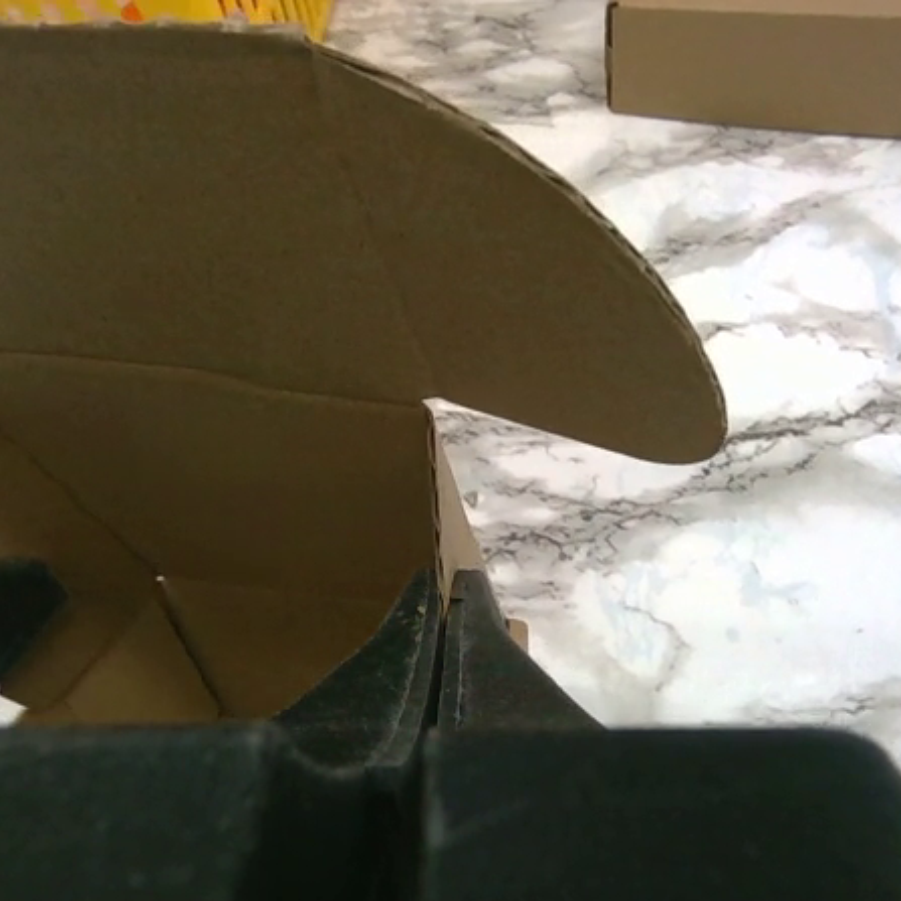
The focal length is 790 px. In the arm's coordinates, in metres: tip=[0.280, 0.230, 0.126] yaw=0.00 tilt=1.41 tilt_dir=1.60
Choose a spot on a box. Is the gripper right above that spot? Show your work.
Box: at (899, 69)
Going straight down, the gripper lands at: (524, 734)
Error right in the picture ≈ 0.164 m
Error up in the picture ≈ 0.243 m
Picture right, in the arm's axes = (cos(yaw), sin(yaw)) = (cos(0.00), sin(0.00)) = (1.000, 0.000)
Picture up, in the arm's axes = (-sin(yaw), cos(yaw)) = (0.000, 1.000)
Move = error right × picture right + error up × picture up = 0.164 × (1.000, 0.000) + 0.243 × (0.000, 1.000) = (0.164, 0.243) m
Goal = tip + move = (0.280, 0.230) + (0.164, 0.243) = (0.444, 0.473) m
Distance to move = √(0.164² + 0.243²) = 0.293 m
Lined up (within 0.02 m)? 0.293 ≥ 0.02, so no
